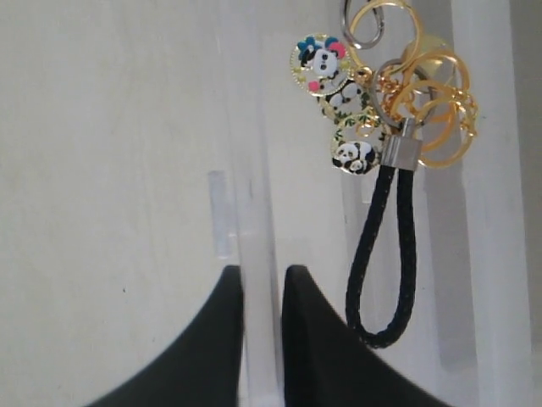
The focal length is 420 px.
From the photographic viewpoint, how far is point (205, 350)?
0.075m

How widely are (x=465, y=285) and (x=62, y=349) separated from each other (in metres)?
0.245

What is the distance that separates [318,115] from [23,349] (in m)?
0.207

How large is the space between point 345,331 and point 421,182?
19.6cm

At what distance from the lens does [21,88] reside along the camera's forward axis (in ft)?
0.714

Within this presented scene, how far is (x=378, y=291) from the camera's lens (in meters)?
0.263

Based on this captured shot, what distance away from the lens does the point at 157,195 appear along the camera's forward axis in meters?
0.234

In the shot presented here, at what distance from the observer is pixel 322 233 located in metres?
0.256

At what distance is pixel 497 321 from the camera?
0.926 feet

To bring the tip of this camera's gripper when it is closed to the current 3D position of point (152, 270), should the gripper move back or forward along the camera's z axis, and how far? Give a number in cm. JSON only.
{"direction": "forward", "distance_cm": 11.4}

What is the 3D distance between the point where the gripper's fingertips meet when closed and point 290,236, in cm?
13.2

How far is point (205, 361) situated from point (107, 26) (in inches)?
8.17

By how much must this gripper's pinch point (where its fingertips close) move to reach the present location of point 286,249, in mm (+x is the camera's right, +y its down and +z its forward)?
(11, 6, 131)

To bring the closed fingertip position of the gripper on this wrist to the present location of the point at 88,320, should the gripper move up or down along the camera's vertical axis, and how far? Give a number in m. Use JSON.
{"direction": "down", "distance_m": 0.041}

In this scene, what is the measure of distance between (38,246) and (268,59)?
0.162 meters

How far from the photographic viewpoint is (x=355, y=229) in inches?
10.27

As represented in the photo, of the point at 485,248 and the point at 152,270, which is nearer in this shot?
the point at 152,270

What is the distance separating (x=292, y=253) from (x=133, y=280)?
92 millimetres

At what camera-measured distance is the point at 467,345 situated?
0.277 m

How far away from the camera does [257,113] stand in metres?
0.244

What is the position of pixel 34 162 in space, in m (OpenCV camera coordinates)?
(-0.123, -0.012, 0.220)

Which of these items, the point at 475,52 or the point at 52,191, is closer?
the point at 52,191

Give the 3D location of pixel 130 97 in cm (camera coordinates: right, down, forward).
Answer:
(-7.6, -4.9, 22.9)

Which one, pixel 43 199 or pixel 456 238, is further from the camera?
pixel 456 238

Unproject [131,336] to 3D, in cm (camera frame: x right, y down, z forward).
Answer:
(-7.6, 8.3, 23.3)
